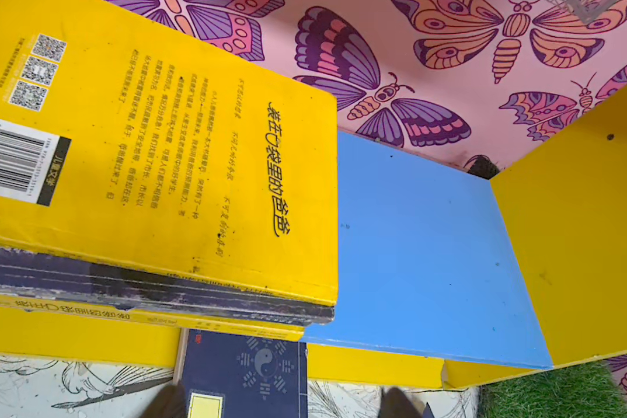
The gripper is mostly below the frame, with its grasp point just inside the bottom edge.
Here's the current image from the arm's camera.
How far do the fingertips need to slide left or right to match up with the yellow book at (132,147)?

My estimate is 8 centimeters to the left.

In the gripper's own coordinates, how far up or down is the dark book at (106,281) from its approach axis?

Shift 3 centimeters down.

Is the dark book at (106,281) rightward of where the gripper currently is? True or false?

false

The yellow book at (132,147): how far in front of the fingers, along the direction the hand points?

Approx. 13 centimeters.

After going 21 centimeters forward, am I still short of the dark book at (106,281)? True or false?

false

